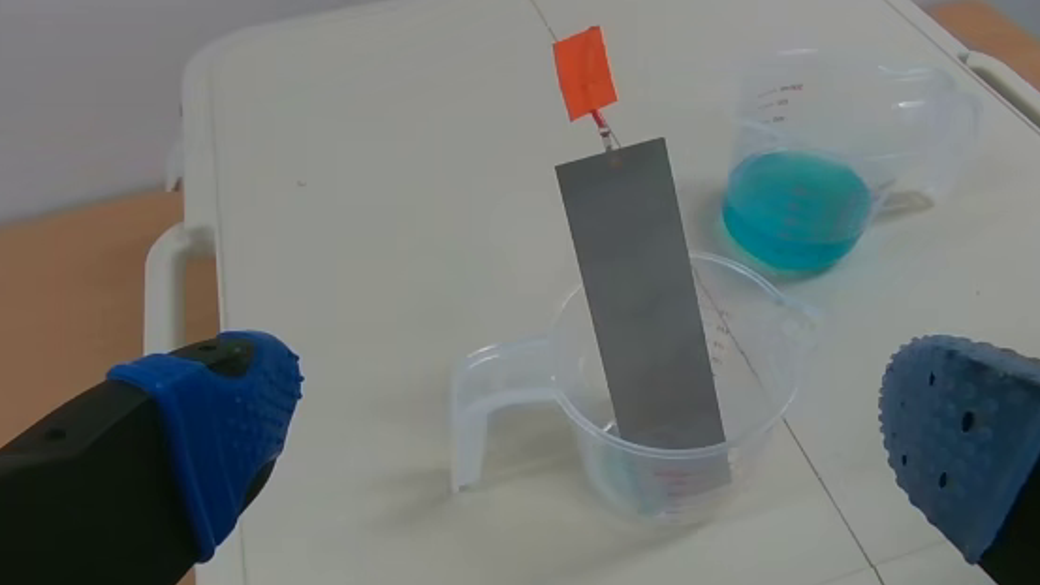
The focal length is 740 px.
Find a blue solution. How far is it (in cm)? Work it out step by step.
Location: (800, 205)
Edges: (727, 195), (864, 227)
Apparent span = √((864 - 727)² + (227 - 195)²) = 141 px
Physical span ≈ 7.2 cm
Depth = focal length × physical span / apparent span = 740 × 7.2 / 141 = 37.8 cm
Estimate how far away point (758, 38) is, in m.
0.54
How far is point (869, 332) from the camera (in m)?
0.38
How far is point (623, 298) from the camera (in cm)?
29.7
